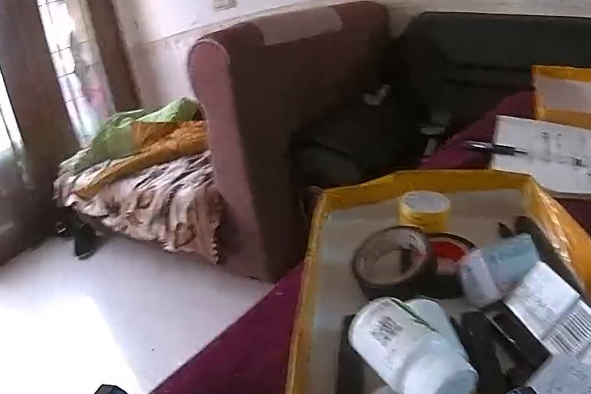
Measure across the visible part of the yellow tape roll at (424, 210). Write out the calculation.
Physical size ≈ 4.1 cm
Edge pixels: (398, 201), (448, 217)
Apparent size = √((448 − 398)² + (217 − 201)²) = 52 px
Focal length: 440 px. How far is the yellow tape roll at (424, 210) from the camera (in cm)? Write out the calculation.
Depth = focal length × physical size / apparent size = 440 × 4.1 / 52 = 34.7 cm
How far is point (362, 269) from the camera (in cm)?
29.6
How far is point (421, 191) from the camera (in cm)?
34.9
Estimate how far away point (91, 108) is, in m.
2.775
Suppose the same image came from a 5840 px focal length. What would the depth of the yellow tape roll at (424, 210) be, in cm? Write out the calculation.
Depth = focal length × physical size / apparent size = 5840 × 4.1 / 52 = 460.5 cm
